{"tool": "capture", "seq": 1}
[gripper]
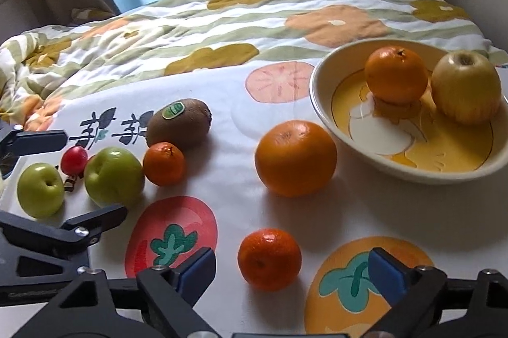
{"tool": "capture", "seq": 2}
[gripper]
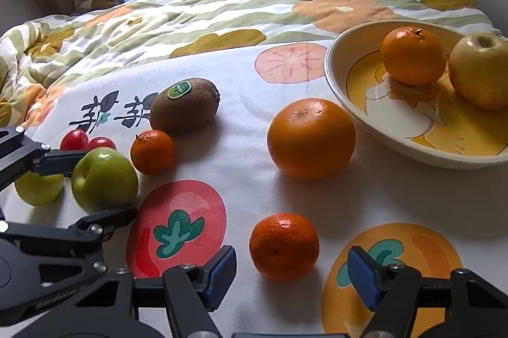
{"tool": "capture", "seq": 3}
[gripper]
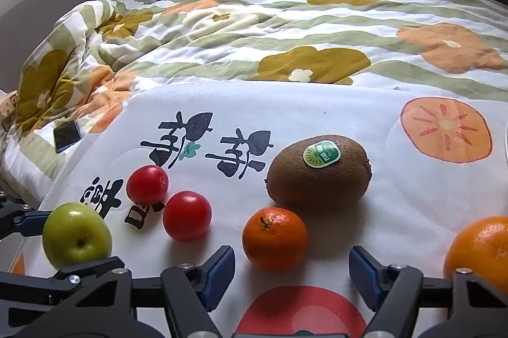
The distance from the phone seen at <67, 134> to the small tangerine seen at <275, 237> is 30.7 in.
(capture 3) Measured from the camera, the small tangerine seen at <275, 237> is 6.1 in away.
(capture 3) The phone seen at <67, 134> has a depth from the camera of 25.2 in.
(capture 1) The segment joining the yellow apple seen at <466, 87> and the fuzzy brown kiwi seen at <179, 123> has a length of 9.8 in.
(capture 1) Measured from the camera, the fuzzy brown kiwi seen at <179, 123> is 9.5 in away.
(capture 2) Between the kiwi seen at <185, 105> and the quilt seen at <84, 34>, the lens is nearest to the kiwi.
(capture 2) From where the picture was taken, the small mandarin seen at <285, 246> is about 5.4 in away.
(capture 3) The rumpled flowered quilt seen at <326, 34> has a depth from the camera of 27.8 in.
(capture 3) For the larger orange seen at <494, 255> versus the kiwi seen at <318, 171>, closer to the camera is the larger orange.
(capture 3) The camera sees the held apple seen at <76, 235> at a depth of 6.0 in.
